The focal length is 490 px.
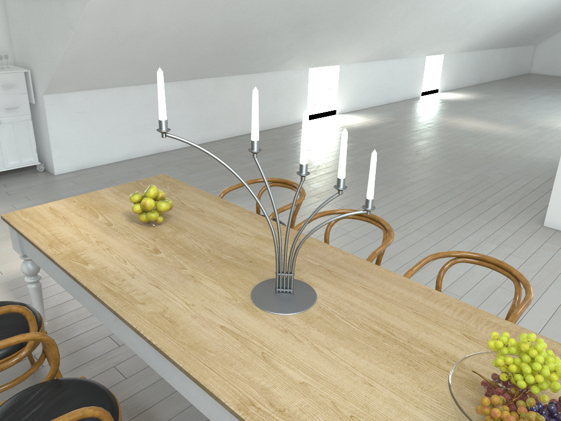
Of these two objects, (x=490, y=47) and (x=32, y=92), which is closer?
(x=32, y=92)

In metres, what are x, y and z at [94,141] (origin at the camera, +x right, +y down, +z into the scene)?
(-2.21, -0.65, 5.78)

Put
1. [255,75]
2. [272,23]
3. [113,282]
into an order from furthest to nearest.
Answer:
[255,75]
[272,23]
[113,282]

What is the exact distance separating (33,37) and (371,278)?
460cm

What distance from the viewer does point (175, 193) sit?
2.93 m

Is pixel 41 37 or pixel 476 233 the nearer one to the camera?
pixel 476 233

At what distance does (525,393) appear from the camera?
1319mm

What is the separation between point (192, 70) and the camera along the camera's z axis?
6.26m

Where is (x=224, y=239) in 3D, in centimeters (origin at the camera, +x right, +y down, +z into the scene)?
(-28, 21, 238)

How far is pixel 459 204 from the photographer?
5049 millimetres

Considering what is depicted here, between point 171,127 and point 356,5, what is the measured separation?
2978mm

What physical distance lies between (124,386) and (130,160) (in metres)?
4.01

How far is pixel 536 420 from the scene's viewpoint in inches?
44.5

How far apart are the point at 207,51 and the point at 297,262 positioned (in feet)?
14.3

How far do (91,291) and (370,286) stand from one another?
1.12m

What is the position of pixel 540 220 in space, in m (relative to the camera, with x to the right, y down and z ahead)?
(2.53, 0.24, 4.72)

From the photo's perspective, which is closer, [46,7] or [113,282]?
[113,282]

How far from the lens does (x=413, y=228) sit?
4.46 metres

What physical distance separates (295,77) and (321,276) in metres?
6.36

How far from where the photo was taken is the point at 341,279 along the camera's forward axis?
2.06 meters

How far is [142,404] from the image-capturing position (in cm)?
243

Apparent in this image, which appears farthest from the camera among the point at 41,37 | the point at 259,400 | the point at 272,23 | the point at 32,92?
the point at 272,23

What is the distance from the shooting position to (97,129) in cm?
577
